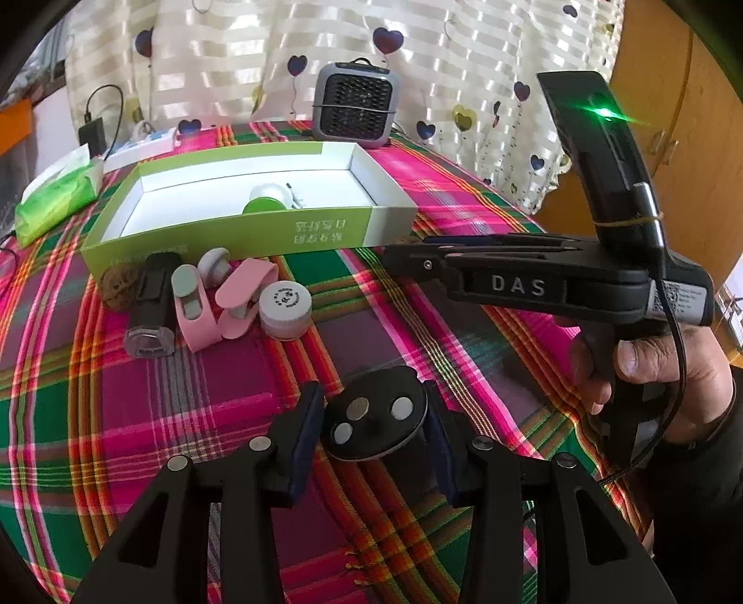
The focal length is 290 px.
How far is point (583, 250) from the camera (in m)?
0.093
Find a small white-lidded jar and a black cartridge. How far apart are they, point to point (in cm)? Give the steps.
Small white-lidded jar: at (285, 311), depth: about 13.3 cm
Black cartridge: at (151, 306), depth: about 11.5 cm
Offset in the image plane: about 7.2 cm
Depth offset = 13.3 - 11.5 = 1.8 cm
Distance = sqrt(offset in the image plane^2 + depth offset^2) = sqrt(7.2^2 + 1.8^2) = 7.4 cm
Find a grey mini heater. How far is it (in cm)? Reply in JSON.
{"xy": [355, 107], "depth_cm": 32.1}
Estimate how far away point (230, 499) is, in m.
0.052
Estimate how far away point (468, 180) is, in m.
0.376
